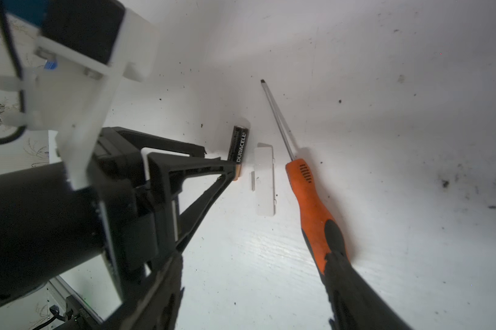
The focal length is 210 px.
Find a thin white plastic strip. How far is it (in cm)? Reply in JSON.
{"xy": [262, 152], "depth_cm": 18.8}
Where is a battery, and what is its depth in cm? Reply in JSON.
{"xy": [240, 131], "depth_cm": 19.1}
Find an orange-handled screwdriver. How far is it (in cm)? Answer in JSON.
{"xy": [324, 237], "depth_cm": 13.4}
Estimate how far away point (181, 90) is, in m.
0.251
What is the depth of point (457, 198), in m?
0.120
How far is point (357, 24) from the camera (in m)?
0.147
